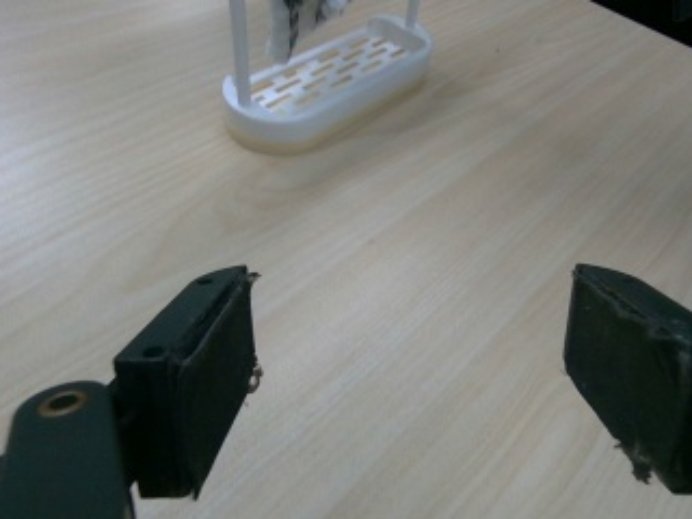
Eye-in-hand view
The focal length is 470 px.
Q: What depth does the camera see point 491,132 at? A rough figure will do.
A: 32 cm
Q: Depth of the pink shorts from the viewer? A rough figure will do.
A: not in this picture
